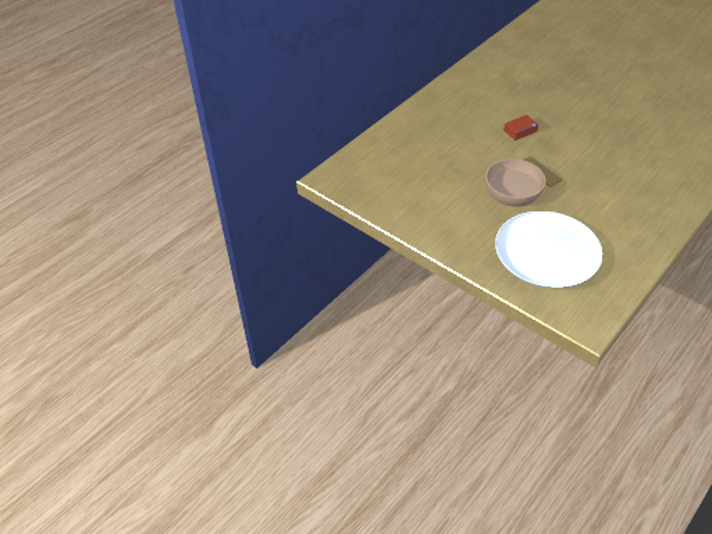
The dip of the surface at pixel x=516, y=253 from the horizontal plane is 0°.
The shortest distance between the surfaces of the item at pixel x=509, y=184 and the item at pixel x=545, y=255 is 2.3 centimeters.
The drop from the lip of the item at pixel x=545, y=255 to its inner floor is 1.1 centimeters.
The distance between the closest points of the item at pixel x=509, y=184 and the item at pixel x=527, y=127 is 8.3 centimeters.
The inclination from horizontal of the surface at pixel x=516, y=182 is 0°.
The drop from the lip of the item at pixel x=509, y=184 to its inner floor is 1.9 centimeters.
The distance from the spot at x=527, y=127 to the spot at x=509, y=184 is 14.9 centimeters.
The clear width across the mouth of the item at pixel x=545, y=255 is 15.7 centimeters.
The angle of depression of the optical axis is 48°.
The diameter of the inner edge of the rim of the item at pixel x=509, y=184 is 9.3 centimeters.
